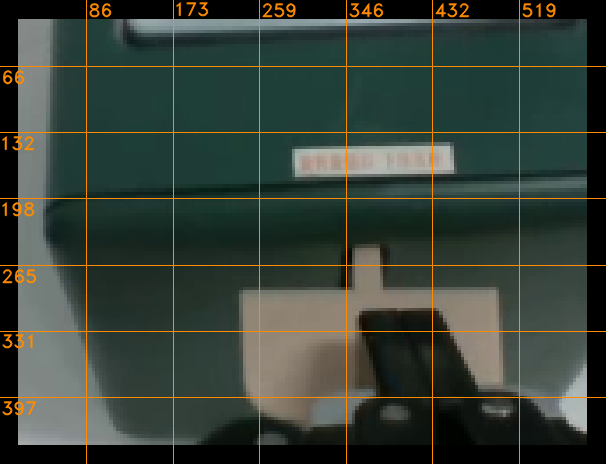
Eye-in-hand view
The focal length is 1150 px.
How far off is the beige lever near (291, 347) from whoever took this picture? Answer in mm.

around 215 mm

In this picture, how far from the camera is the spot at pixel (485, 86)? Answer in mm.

around 225 mm

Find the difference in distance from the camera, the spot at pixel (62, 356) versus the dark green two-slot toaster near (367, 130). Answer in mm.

around 144 mm

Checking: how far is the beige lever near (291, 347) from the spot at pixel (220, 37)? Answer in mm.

around 63 mm

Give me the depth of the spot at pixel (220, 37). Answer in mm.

around 228 mm

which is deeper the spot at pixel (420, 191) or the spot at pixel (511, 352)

the spot at pixel (511, 352)

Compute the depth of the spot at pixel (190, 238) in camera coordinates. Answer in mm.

around 216 mm

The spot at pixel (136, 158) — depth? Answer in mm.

around 216 mm

